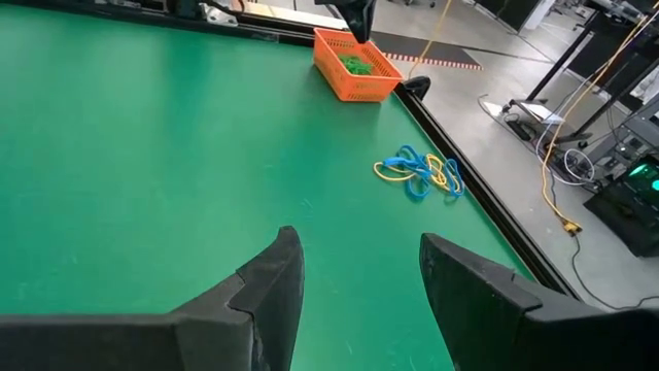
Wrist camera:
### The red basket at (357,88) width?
~171 millimeters

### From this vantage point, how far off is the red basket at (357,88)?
~537 millimeters

